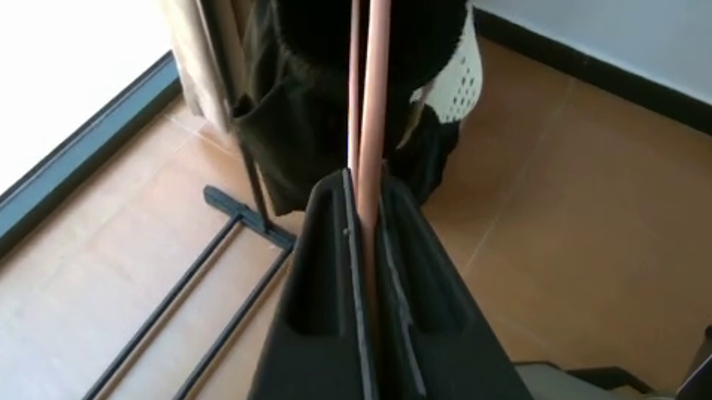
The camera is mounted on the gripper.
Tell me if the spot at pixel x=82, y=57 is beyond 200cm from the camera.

No

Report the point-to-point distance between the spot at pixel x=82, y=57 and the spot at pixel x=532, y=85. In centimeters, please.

123cm

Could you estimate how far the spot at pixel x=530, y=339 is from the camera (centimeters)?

108cm

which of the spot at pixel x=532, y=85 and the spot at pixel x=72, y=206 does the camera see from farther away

The spot at pixel x=532, y=85

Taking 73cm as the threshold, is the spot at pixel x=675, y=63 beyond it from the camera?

Yes

